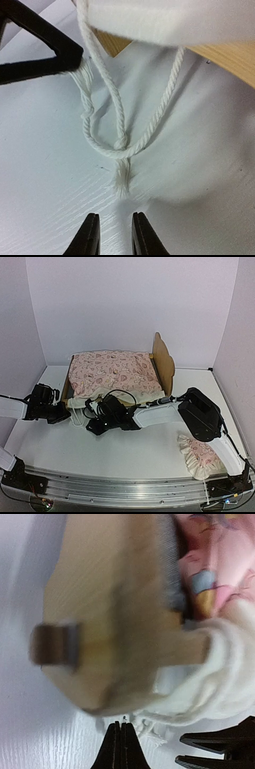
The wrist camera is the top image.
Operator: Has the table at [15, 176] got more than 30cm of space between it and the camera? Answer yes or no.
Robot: no
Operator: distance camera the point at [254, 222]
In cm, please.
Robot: Estimated at 8.4cm.
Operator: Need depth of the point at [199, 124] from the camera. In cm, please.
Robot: About 11.9cm.
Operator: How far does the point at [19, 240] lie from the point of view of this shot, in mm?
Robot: 129mm, roughly.
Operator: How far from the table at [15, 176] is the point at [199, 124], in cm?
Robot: About 17.5cm.
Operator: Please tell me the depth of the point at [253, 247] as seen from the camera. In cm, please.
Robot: Roughly 7.8cm from the viewpoint.
